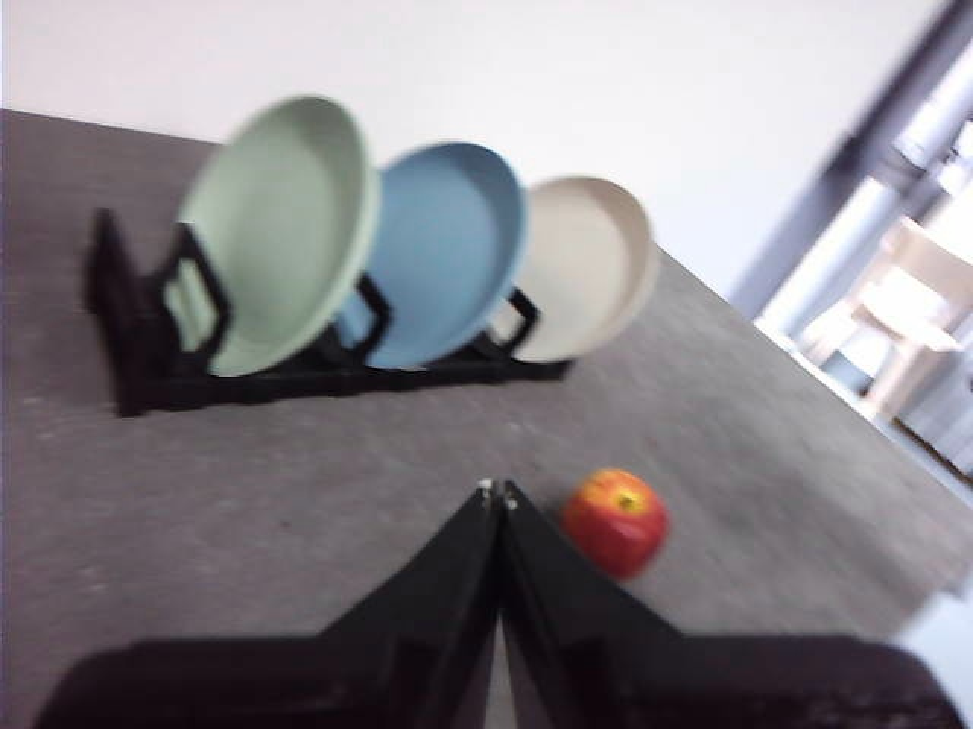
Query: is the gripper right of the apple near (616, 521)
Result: no
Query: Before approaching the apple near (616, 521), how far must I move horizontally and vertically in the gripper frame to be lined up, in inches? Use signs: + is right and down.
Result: 3.1, 7.4
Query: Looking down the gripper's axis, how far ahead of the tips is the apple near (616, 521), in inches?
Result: 11.0
